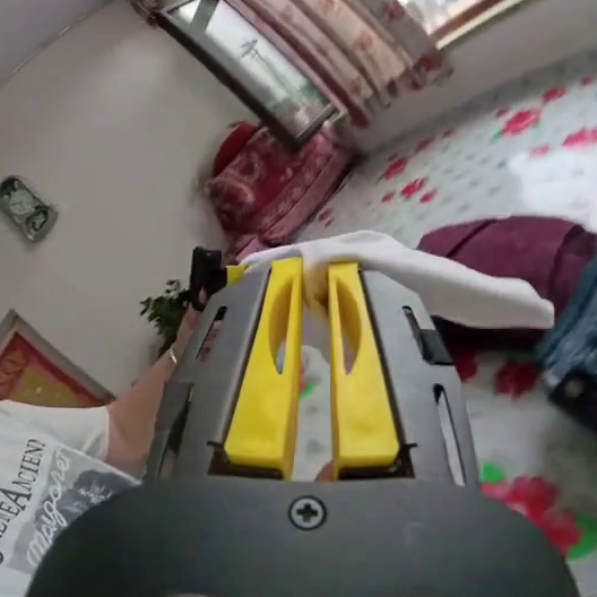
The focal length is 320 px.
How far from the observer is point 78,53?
194.0cm

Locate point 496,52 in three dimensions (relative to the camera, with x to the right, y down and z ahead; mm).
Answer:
(1126, -1336, 1225)

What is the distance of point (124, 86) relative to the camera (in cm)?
217.4

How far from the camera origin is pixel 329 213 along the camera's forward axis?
225.4cm

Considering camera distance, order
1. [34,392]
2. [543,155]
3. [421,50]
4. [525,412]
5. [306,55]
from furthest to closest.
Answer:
[34,392], [306,55], [421,50], [543,155], [525,412]

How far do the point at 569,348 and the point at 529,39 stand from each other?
5.777 feet

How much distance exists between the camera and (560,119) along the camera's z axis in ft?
2.965

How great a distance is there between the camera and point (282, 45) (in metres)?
1.953

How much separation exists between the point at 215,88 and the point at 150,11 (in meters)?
1.013

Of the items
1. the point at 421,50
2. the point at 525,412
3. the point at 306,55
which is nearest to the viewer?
the point at 525,412

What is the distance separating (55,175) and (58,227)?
1.499 ft

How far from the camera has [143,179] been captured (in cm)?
241.1

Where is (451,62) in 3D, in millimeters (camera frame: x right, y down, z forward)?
(926, -1375, 1432)

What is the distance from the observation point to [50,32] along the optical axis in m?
1.658

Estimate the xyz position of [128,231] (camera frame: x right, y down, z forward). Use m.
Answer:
(-1.462, -0.553, 2.453)

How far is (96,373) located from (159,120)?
2328 millimetres

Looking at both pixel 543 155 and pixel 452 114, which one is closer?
pixel 543 155

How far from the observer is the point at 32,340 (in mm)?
2354

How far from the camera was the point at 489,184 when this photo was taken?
1061 millimetres

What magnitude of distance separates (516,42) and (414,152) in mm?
933

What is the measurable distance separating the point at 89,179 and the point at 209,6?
72.51 inches

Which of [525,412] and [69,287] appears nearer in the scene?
[525,412]
